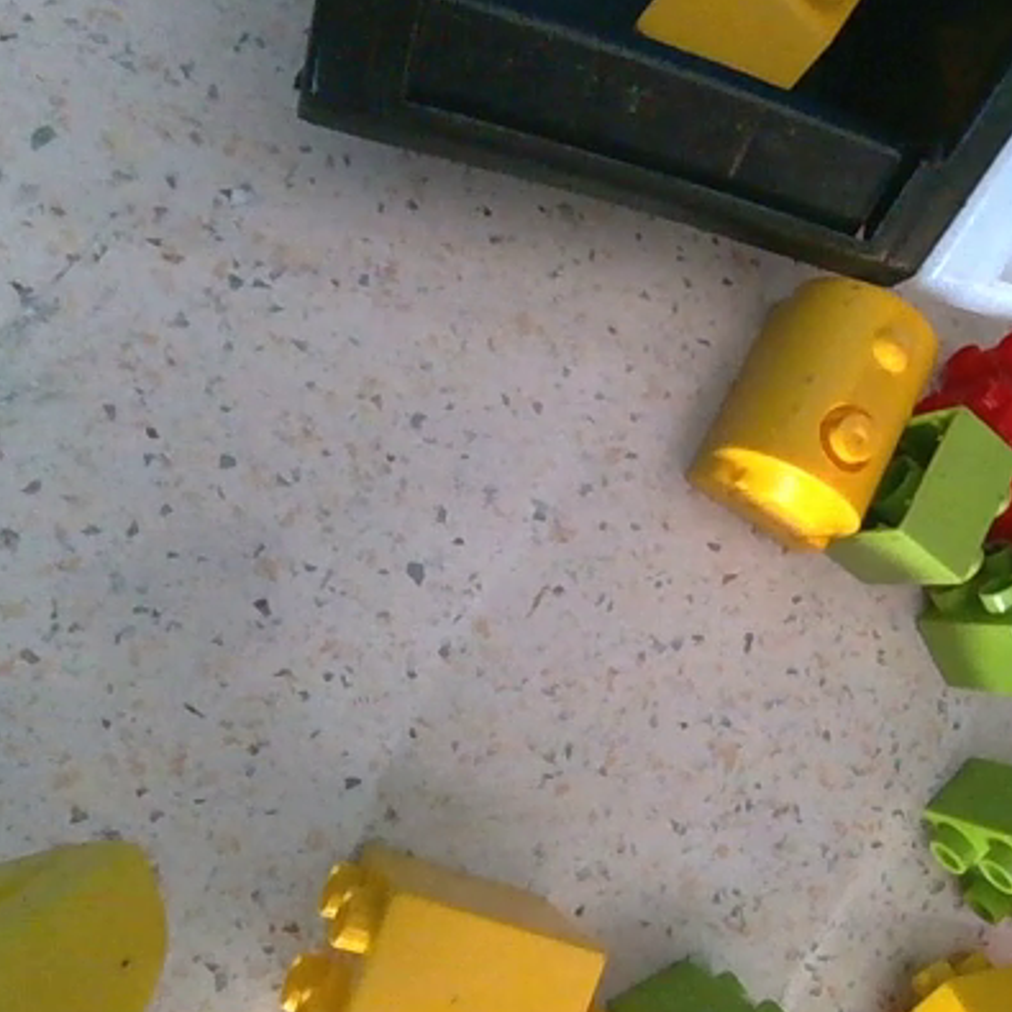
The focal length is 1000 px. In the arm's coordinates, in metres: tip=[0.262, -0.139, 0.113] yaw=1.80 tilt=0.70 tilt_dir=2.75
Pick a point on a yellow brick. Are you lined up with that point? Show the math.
Yellow brick: pixel (444, 995)
Where the gripper would land, going straight down: (409, 755)
Error right in the picture ≈ -0.002 m
Error up in the picture ≈ -0.034 m
Picture right, in the arm's axes = (cos(yaw), sin(yaw)) = (cos(1.80), sin(1.80)) = (-0.227, 0.974)
Picture up, in the arm's axes = (-sin(yaw), cos(yaw)) = (-0.974, -0.227)
Move = error right × picture right + error up × picture up = -0.002 × (-0.227, 0.974) + (-0.034) × (-0.974, -0.227) = (0.034, 0.006) m
Goal = tip + move = (0.262, -0.139) + (0.034, 0.006) = (0.296, -0.133) m
Distance to move = √(0.034² + 0.006²) = 0.035 m
Lined up (within 0.02 m)? 0.035 ≥ 0.02, so no
